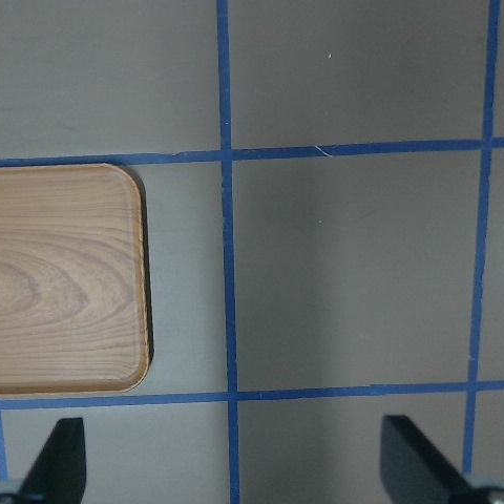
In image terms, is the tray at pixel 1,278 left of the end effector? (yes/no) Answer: yes
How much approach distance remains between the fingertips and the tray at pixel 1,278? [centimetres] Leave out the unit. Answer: 31.5
